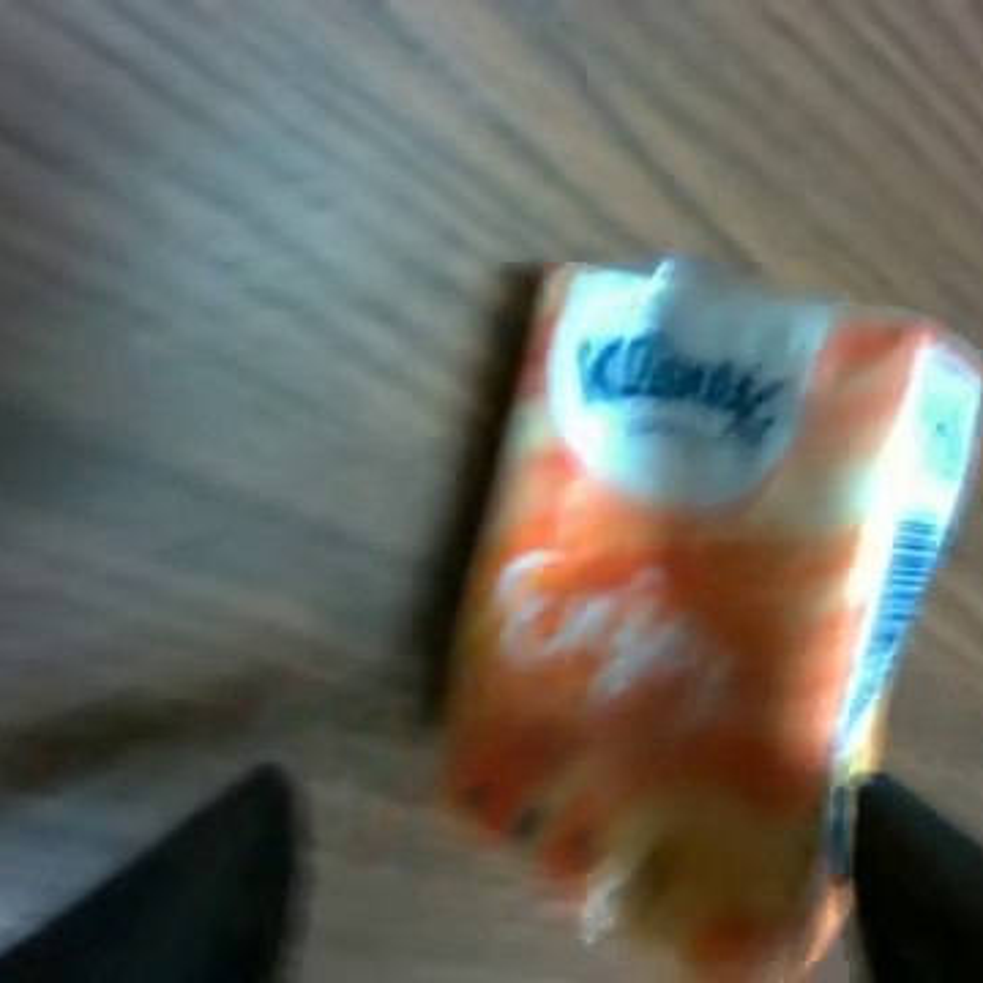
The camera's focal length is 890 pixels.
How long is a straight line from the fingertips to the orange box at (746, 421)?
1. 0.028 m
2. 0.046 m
2.
